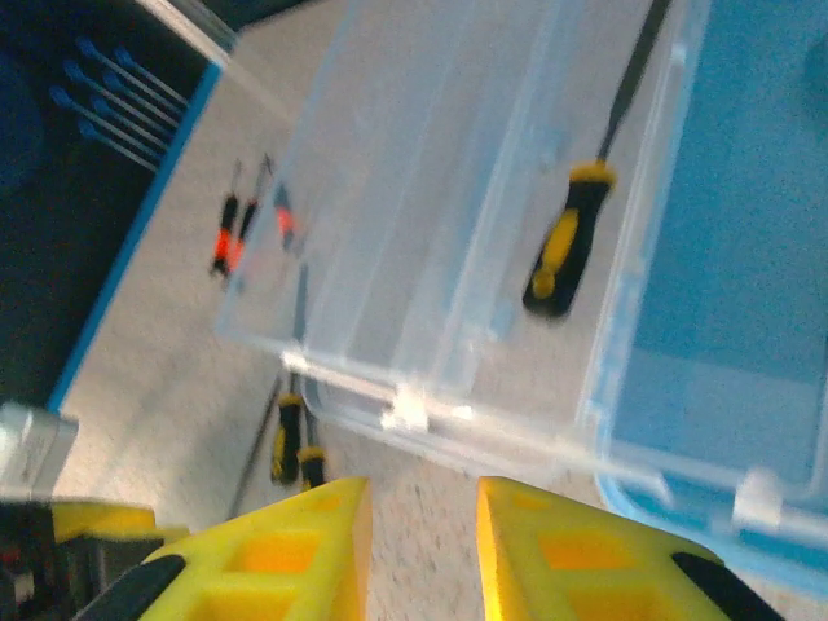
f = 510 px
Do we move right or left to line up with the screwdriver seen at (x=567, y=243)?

right

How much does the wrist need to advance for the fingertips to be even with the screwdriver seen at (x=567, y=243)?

0.103 m

